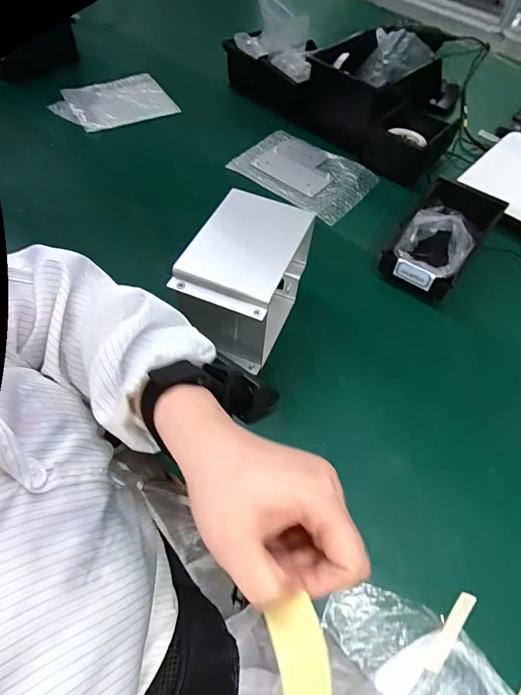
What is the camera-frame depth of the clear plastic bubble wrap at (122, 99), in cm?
78.3
